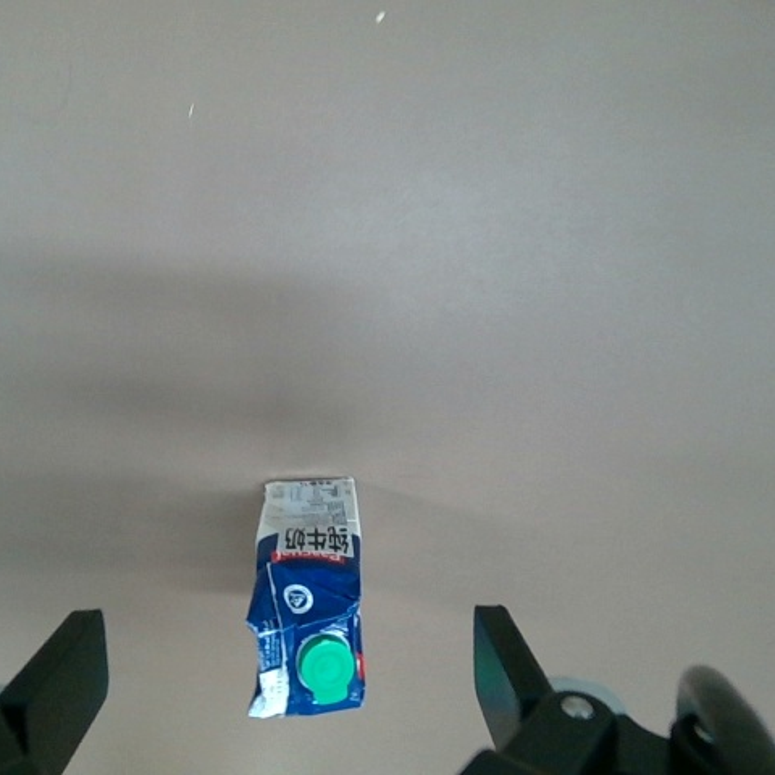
<question>What move in the gripper's own frame would carry the fingertips to the green cap?</question>
<answer>0.009 meters to the right, 0.109 meters down, 0.173 meters forward</answer>
